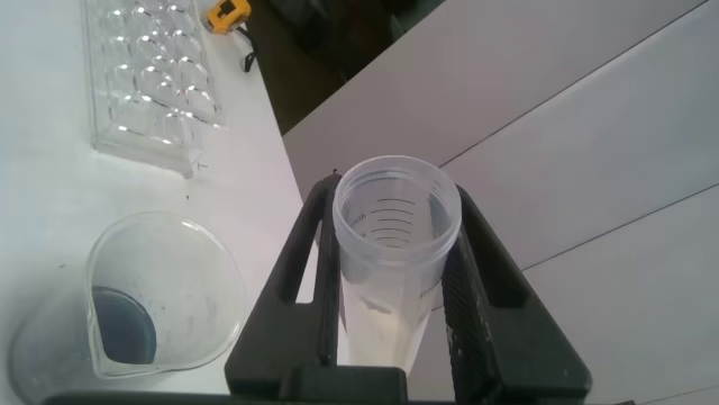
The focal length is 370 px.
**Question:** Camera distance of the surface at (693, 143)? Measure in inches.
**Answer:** 33.4 inches

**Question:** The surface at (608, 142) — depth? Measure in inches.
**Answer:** 37.0 inches

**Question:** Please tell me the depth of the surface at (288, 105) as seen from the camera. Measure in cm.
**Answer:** 240.6 centimetres

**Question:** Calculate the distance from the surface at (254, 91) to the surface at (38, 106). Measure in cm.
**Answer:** 29.8 centimetres

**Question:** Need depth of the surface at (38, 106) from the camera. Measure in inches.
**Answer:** 10.6 inches

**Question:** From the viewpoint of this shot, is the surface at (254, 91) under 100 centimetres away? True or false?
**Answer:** True

